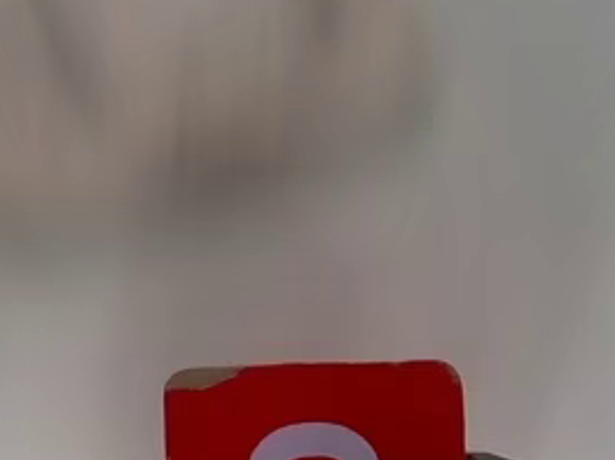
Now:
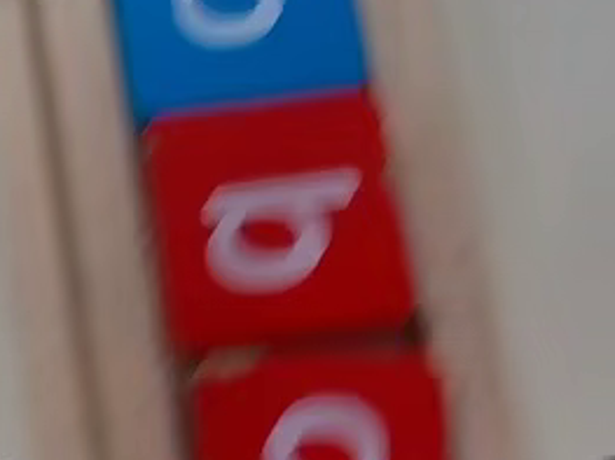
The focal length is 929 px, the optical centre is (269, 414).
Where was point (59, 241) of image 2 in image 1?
out of view
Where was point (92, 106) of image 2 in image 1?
out of view
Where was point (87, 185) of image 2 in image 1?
out of view
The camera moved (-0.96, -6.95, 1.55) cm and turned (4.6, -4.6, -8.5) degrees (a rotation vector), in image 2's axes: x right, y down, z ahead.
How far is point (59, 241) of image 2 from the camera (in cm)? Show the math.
Match in image 1: out of view, so can't triangulate
Depth by eye ≈ 12.0 cm
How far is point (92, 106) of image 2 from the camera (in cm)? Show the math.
Match in image 1: out of view, so can't triangulate
Depth by eye ≈ 12.3 cm
